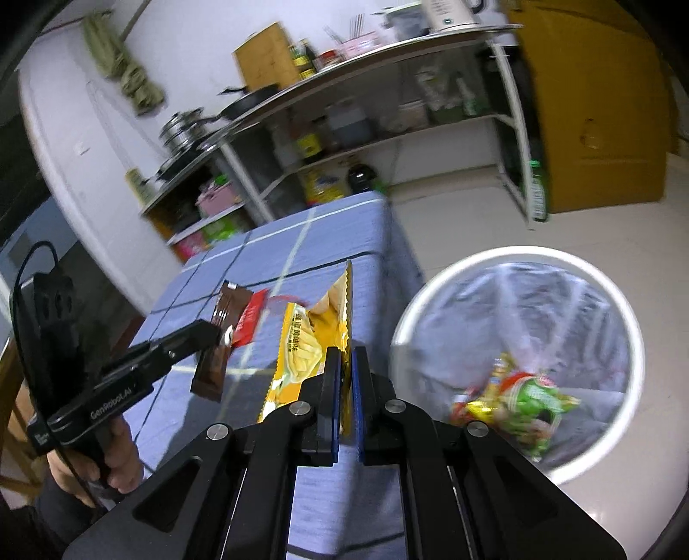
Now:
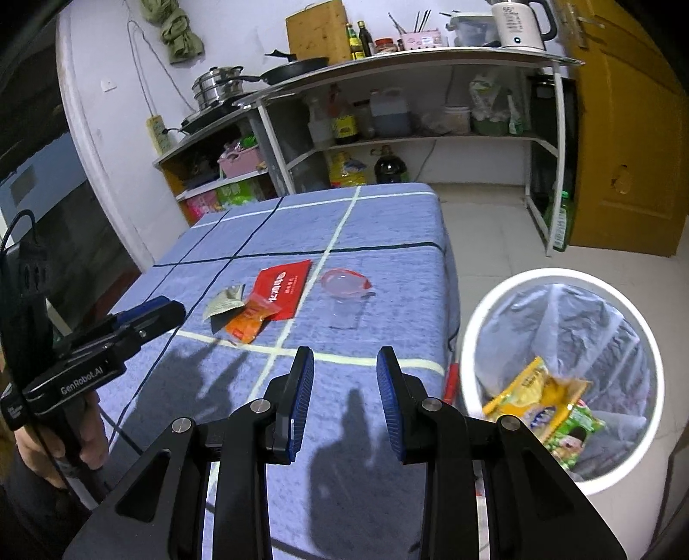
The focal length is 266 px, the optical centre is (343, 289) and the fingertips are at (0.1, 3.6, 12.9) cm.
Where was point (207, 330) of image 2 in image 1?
[193, 362]
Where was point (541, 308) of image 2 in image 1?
[491, 291]
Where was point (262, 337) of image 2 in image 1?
[231, 361]
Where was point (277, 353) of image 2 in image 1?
[241, 373]
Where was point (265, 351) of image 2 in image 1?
[234, 372]
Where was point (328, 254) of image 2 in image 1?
[283, 280]
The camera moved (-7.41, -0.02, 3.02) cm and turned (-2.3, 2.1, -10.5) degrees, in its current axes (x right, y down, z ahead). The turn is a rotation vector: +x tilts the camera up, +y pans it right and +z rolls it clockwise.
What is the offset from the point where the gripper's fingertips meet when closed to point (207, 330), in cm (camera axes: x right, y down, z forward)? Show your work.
In image 1: (193, 362)
Lens distortion: too large to triangulate
Depth ~ 28.1 cm
Right of the camera ~ -16.0 cm
Down from the camera ~ 4.8 cm
From the fingertips = (right, down, depth) - fingertips = (-16.0, 4.8, 28.1) - (0.1, 3.6, 12.9) = (-16.1, 1.2, 15.2) cm
Between the fingers? no
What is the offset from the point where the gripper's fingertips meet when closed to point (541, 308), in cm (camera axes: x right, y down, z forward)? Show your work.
In image 1: (491, 291)
Lens distortion: too large to triangulate
Depth ~ 25.1 cm
Right of the camera ~ 23.5 cm
Down from the camera ~ 2.2 cm
From the fingertips = (right, down, depth) - fingertips = (23.5, 2.2, 25.1) - (0.1, 3.6, 12.9) = (23.4, -1.4, 12.2) cm
Between the fingers? no
